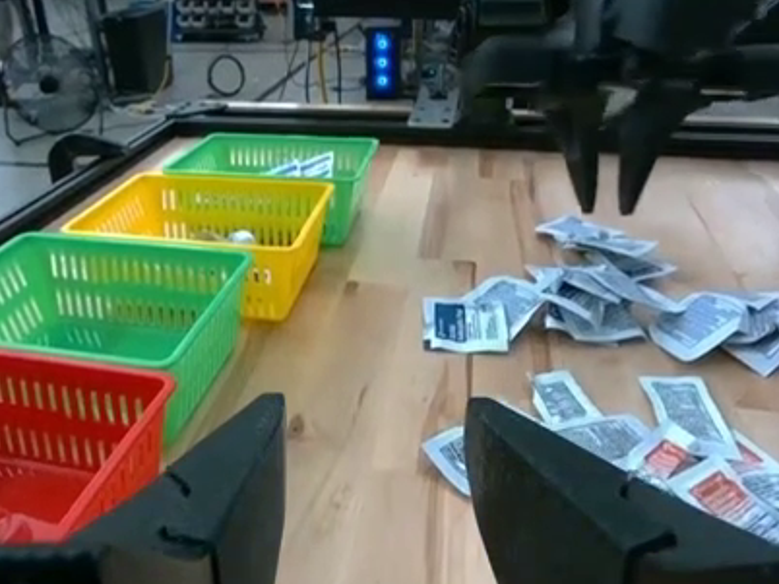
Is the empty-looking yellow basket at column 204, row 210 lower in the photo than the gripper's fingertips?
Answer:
No.
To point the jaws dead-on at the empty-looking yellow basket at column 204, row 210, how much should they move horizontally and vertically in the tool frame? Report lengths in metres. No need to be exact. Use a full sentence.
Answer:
It's 0.10 metres left and 0.04 metres down in the gripper's frame.
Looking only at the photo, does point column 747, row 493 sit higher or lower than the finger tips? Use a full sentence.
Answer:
Point column 747, row 493 is lower in the photo.
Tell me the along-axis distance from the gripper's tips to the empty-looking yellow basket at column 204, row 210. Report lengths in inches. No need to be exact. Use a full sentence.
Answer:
For the fingertips to be even with the empty-looking yellow basket at column 204, row 210, the arm must advance 15 inches.
